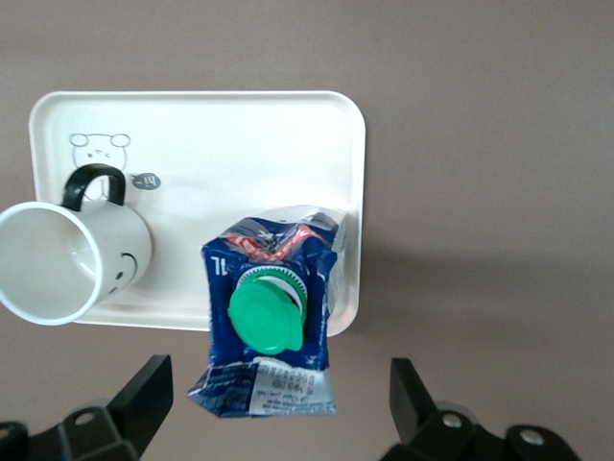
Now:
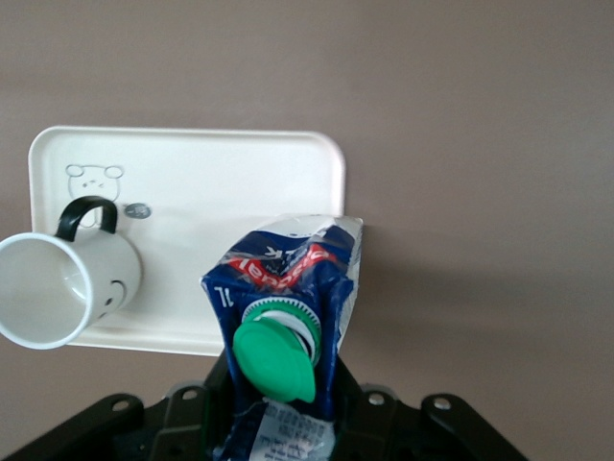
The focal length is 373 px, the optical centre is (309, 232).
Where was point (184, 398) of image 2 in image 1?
on the gripper
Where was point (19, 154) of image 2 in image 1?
[20, 123]
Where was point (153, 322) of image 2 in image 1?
[165, 298]
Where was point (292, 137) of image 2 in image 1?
[309, 98]
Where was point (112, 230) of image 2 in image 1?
[121, 202]
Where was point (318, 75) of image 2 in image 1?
[336, 29]
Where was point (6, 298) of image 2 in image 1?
[12, 272]
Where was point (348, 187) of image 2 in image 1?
[370, 151]
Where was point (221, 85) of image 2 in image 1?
[231, 44]
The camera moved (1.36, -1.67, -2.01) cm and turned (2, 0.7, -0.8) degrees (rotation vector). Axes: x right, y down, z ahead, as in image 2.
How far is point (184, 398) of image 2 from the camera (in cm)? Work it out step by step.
In image 1: it moves with the camera, so can't triangulate
Estimated depth ≈ 11.6 cm
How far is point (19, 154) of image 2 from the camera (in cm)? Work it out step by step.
In image 1: (20, 123)
Lens distortion: small
With the camera's turn undone = (20, 123) rotated by (-2, -0.7, 0.8) degrees = (17, 132)
Disparity in y = 132 - 154 = -22 px
Pixels from centre = 132 - 232 = -100 px
Depth = (focal length · move down - pixels from centre · move ahead) / disparity = (373 · (-1.67) - (-100) · (-2.01)) / (-22) = (-622.91 - 201) / (-22) = -823.91 / (-22) = 37.5 cm
